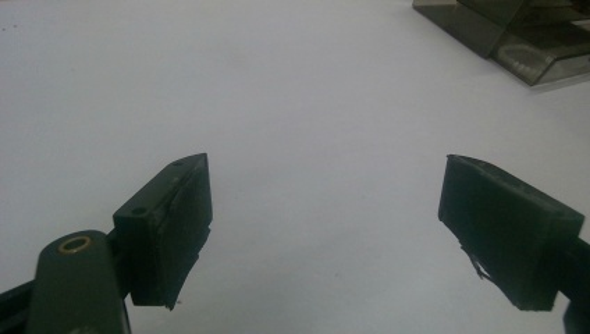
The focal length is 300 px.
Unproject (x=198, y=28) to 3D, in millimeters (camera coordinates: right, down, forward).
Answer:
(-95, -136, 295)

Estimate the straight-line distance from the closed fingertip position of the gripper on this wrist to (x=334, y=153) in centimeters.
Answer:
9.5

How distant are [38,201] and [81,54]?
14.6 centimetres

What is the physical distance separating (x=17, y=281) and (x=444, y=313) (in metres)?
0.189

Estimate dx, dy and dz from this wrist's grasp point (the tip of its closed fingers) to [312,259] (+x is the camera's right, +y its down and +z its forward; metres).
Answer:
(-0.001, 0.045, 0.042)

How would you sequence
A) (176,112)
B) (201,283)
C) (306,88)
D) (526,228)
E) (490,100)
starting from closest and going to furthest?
(526,228) < (201,283) < (176,112) < (306,88) < (490,100)

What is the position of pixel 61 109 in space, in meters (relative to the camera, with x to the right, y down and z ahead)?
(-0.156, -0.039, 0.200)

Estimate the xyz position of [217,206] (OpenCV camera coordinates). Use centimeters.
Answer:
(-4.3, 2.2, 16.7)

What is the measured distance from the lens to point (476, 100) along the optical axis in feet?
0.899

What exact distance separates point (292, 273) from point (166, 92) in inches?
6.40

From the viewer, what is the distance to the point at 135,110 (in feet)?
0.680

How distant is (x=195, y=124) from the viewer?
0.676 feet

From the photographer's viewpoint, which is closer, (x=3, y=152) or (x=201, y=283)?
(x=201, y=283)

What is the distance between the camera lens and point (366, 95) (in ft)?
0.838

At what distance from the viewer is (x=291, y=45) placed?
29.6cm

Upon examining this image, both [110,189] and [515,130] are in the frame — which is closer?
[110,189]

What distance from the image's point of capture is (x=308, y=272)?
149 mm

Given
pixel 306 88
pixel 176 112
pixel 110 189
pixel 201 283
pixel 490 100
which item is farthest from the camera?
pixel 490 100

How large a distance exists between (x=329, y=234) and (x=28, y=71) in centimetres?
24.6

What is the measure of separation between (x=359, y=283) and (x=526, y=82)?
28.9 cm

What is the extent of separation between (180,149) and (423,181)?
159 millimetres

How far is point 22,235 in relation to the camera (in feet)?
0.466

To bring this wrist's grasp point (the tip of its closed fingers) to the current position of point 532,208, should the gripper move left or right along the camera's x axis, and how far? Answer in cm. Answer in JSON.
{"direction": "right", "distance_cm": 4.4}

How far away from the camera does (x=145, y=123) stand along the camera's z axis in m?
0.201

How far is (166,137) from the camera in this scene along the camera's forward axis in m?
0.195

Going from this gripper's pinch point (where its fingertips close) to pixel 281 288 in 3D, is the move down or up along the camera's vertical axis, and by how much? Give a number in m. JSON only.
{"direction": "down", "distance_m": 0.055}

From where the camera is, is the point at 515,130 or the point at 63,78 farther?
the point at 515,130
